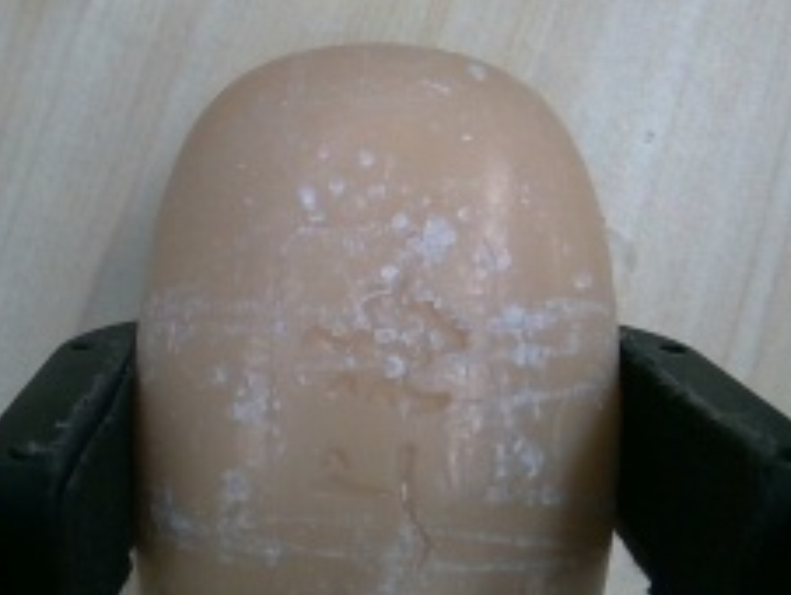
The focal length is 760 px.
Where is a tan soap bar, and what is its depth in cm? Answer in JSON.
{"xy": [376, 397], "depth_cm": 7.4}
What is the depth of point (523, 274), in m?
0.077
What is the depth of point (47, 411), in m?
0.075
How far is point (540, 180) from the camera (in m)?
0.081
